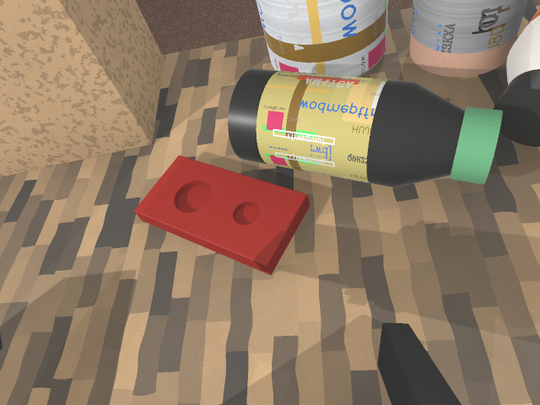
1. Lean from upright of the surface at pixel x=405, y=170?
~4°
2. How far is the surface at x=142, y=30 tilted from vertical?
~0°
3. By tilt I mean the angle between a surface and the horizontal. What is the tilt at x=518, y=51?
~67°
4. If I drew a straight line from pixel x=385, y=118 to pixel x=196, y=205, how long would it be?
~100 millimetres
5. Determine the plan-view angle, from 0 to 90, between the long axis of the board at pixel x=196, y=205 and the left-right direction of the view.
~29°
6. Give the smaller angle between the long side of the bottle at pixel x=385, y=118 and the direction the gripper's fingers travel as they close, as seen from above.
~21°
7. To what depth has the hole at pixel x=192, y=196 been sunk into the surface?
~4 millimetres
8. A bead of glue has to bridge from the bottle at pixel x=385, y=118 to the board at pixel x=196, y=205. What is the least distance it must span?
~8 millimetres
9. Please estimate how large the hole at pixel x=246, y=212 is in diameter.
~13 millimetres
